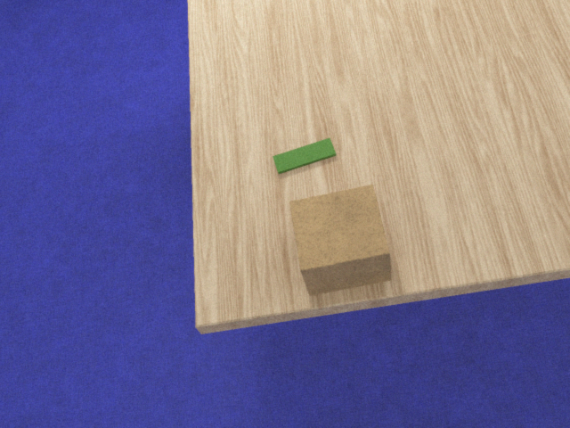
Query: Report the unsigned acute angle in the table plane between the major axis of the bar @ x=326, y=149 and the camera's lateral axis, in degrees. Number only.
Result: 15
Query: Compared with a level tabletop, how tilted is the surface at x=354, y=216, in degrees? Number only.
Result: 0
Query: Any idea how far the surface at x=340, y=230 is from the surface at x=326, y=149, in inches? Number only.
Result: 7.4
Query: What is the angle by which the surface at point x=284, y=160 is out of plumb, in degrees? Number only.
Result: 90
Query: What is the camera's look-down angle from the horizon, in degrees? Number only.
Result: 59
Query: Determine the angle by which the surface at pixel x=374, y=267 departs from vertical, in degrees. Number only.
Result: 0
